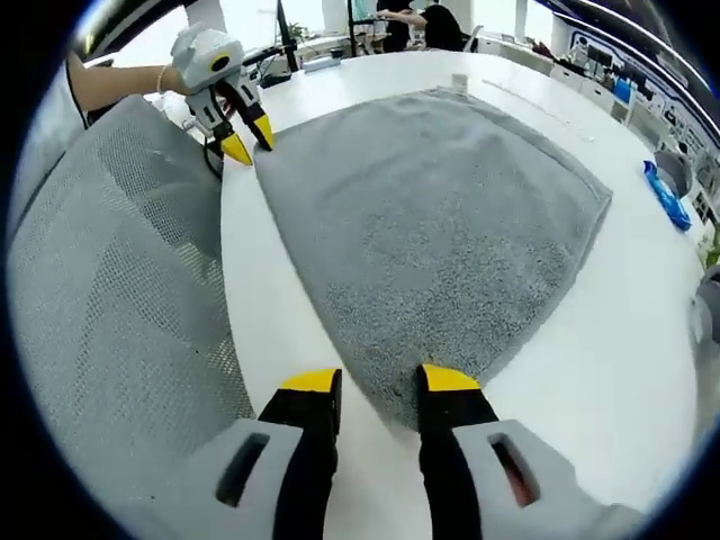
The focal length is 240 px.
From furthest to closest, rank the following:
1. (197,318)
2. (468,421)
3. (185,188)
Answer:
(185,188) > (197,318) > (468,421)

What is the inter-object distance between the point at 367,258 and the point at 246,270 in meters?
0.095

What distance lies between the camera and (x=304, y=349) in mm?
134

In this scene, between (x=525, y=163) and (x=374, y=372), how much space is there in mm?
256

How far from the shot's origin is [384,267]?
0.157m

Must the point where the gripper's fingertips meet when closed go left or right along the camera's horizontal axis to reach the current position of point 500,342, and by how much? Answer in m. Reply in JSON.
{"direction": "right", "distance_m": 0.065}

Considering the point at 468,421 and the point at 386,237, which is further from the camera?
the point at 386,237

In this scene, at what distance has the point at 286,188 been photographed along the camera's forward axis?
8.32 inches

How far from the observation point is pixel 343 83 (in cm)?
39.5

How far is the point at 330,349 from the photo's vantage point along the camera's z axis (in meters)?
0.133

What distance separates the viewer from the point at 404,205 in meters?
0.184

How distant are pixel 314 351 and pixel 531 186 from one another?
0.780 feet

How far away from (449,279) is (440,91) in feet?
1.228

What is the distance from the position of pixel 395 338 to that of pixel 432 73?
0.577 metres

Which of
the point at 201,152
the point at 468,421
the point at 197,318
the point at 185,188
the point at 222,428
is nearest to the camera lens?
the point at 468,421

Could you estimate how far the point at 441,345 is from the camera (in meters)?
0.127

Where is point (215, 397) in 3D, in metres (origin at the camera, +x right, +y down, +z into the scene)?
(-0.103, 0.089, 0.113)

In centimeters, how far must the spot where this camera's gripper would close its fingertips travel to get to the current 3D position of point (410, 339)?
1.6

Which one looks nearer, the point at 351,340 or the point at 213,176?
the point at 351,340

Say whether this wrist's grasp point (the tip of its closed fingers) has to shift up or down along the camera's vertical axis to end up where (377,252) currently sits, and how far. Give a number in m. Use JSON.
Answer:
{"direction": "up", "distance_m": 0.063}

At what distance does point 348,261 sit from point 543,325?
0.465ft

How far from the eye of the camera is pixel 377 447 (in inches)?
3.96

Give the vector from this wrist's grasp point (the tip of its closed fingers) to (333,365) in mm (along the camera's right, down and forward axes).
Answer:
(-34, 4, 0)

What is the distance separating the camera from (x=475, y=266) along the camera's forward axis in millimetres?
151

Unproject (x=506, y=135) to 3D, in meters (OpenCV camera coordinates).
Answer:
(0.175, -0.166, 0.242)

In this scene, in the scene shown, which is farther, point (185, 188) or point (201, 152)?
point (201, 152)

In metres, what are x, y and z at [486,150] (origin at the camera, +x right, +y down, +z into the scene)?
(0.126, -0.125, 0.221)
